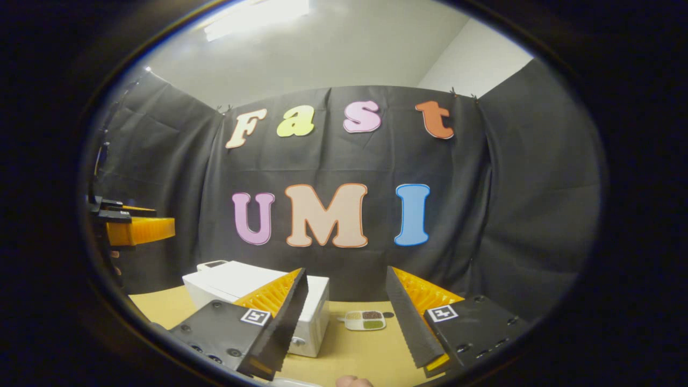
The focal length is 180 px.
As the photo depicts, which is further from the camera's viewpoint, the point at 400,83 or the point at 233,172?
the point at 400,83

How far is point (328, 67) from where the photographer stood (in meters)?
1.218

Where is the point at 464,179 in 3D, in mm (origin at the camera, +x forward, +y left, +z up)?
(684, -570, 94)

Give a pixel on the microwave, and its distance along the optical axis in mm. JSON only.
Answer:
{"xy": [236, 282], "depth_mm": 391}

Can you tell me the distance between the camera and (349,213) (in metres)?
0.753

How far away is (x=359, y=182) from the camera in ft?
2.510

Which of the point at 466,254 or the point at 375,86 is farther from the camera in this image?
the point at 375,86

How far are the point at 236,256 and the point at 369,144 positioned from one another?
0.986 metres

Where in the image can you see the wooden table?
(355,349)

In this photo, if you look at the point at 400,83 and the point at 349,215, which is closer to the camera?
the point at 349,215

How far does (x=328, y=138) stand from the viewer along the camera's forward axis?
80.4 centimetres

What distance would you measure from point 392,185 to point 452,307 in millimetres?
717

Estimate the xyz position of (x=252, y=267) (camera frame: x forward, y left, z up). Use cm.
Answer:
(53.6, 35.3, -30.5)

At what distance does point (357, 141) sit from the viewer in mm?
789

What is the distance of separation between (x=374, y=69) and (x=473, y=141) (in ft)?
4.447

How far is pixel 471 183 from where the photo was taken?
66.7 cm

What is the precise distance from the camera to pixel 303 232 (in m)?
0.765

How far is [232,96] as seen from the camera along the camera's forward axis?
3.384 ft

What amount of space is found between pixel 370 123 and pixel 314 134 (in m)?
0.288
